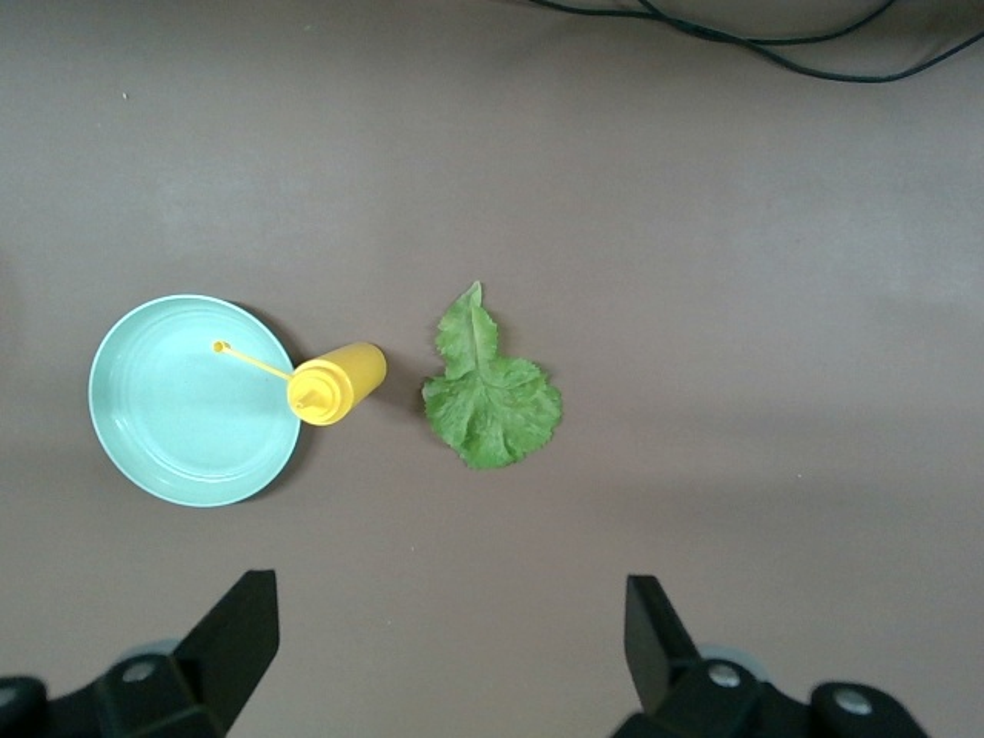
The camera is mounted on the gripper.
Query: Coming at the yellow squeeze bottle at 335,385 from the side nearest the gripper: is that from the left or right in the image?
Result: right
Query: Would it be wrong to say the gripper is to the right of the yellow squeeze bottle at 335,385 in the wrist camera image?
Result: no
